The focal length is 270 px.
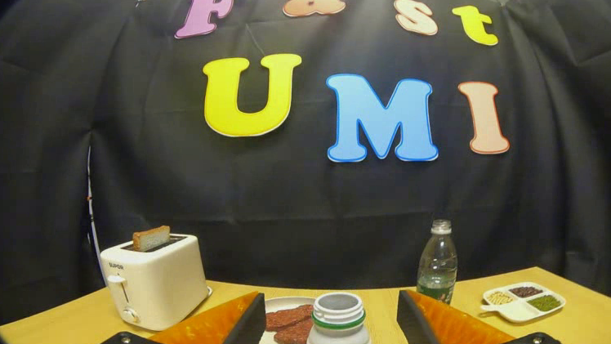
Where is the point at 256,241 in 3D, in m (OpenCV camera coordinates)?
(-0.140, 0.216, 0.708)

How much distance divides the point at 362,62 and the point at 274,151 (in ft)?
1.375

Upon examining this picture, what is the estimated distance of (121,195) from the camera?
2.376ft

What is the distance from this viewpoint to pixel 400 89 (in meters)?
0.748

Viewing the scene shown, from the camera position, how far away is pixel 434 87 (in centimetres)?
74.6

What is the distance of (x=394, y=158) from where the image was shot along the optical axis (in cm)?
72.5

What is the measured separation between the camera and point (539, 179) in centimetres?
65.8

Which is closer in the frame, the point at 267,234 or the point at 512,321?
the point at 512,321

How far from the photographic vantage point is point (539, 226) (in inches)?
25.27

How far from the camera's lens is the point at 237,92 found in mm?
759

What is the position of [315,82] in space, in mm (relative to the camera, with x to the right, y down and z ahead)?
(25, -305, 759)

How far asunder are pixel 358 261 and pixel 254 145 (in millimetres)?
470

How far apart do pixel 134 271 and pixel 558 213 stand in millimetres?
1179

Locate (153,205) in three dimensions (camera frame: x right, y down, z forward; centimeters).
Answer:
(-46.7, 10.7, 72.3)

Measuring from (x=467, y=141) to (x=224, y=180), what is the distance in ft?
2.434

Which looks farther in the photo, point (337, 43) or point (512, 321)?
point (337, 43)

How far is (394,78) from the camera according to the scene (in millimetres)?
753

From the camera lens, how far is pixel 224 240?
71.1cm

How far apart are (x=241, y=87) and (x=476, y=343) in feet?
2.724

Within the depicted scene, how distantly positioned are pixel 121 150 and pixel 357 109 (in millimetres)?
770
